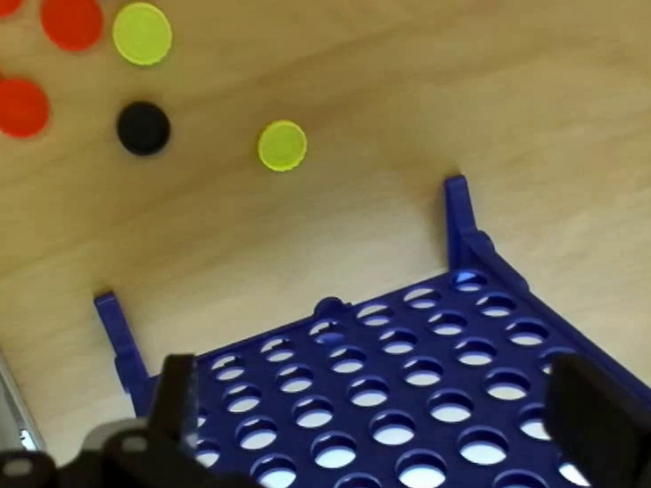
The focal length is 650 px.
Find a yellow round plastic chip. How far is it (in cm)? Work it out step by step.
Location: (282, 145)
Opposite edges: (282, 119), (282, 171)
Apparent size = 171 - 119 = 52 px
Actual size ~ 3.3 cm
Depth = focal length * actual size / apparent size = 650 * 3.3 / 52 = 41.2 cm
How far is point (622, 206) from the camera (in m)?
0.54
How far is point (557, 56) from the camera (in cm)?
45.0
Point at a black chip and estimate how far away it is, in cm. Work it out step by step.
Location: (144, 123)
Opposite edges: (143, 102), (143, 155)
Apparent size = 155 - 102 = 53 px
Actual size ~ 3.1 cm
Depth = focal length * actual size / apparent size = 650 * 3.1 / 53 = 38.0 cm
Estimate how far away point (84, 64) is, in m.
0.37
